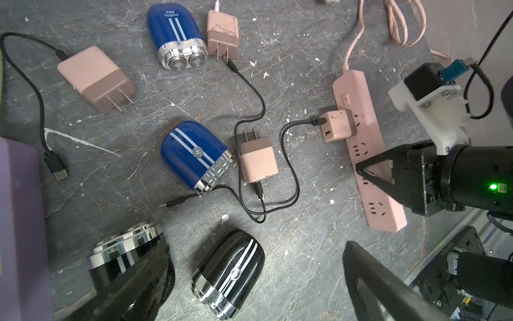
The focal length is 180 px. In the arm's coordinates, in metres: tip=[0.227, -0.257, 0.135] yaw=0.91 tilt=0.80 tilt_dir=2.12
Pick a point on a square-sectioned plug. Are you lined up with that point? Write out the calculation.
Square-sectioned plug: pixel (339, 128)
Spot straight below the gripper: (219, 228)
Gap right in the picture ≈ 0.165 m
Gap up in the picture ≈ 0.127 m
Picture right, in the arm's axes = (cos(yaw), sin(yaw)) = (cos(0.91), sin(0.91)) = (0.614, 0.790)
Picture up, in the arm's axes = (-sin(yaw), cos(yaw)) = (-0.790, 0.614)
Move = gap right × picture right + gap up × picture up = 0.165 × (0.614, 0.790) + 0.127 × (-0.790, 0.614) = (0.001, 0.208) m
Goal = tip + move = (0.227, -0.257) + (0.001, 0.208) = (0.228, -0.049) m
Length of the move = √(0.001² + 0.208²) = 0.208 m
Lined up (within 0.02 m)? 0.208 ≥ 0.02, so no
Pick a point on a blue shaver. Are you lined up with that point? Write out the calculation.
Blue shaver: pixel (182, 51)
Spot straight below the gripper: (219, 228)
Gap right in the picture ≈ -0.057 m
Gap up in the picture ≈ 0.179 m
Picture right, in the arm's axes = (cos(yaw), sin(yaw)) = (cos(0.91), sin(0.91)) = (0.614, 0.790)
Picture up, in the arm's axes = (-sin(yaw), cos(yaw)) = (-0.790, 0.614)
Move = gap right × picture right + gap up × picture up = -0.057 × (0.614, 0.790) + 0.179 × (-0.790, 0.614) = (-0.176, 0.065) m
Goal = tip + move = (0.227, -0.257) + (-0.176, 0.065) = (0.051, -0.192) m
Length of the move = √((-0.176)² + 0.065²) = 0.188 m
Lined up (within 0.02 m)? 0.188 ≥ 0.02, so no
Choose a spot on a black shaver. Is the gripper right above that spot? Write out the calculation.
Black shaver: pixel (225, 278)
Spot straight below the gripper: (219, 228)
Gap right in the picture ≈ 0.002 m
Gap up in the picture ≈ -0.037 m
Picture right, in the arm's axes = (cos(yaw), sin(yaw)) = (cos(0.91), sin(0.91)) = (0.614, 0.790)
Picture up, in the arm's axes = (-sin(yaw), cos(yaw)) = (-0.790, 0.614)
Move = gap right × picture right + gap up × picture up = 0.002 × (0.614, 0.790) + (-0.037) × (-0.790, 0.614) = (0.030, -0.021) m
Goal = tip + move = (0.227, -0.257) + (0.030, -0.021) = (0.257, -0.278) m
Length of the move = √(0.030² + (-0.021)²) = 0.037 m
Lined up (within 0.02 m)? 0.037 ≥ 0.02, so no
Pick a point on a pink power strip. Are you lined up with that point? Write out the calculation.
Pink power strip: pixel (366, 145)
Spot straight below the gripper: (219, 228)
Gap right in the picture ≈ 0.204 m
Gap up in the picture ≈ 0.104 m
Picture right, in the arm's axes = (cos(yaw), sin(yaw)) = (cos(0.91), sin(0.91)) = (0.614, 0.790)
Picture up, in the arm's axes = (-sin(yaw), cos(yaw)) = (-0.790, 0.614)
Move = gap right × picture right + gap up × picture up = 0.204 × (0.614, 0.790) + 0.104 × (-0.790, 0.614) = (0.043, 0.225) m
Goal = tip + move = (0.227, -0.257) + (0.043, 0.225) = (0.270, -0.032) m
Length of the move = √(0.043² + 0.225²) = 0.229 m
Lined up (within 0.02 m)? 0.229 ≥ 0.02, so no
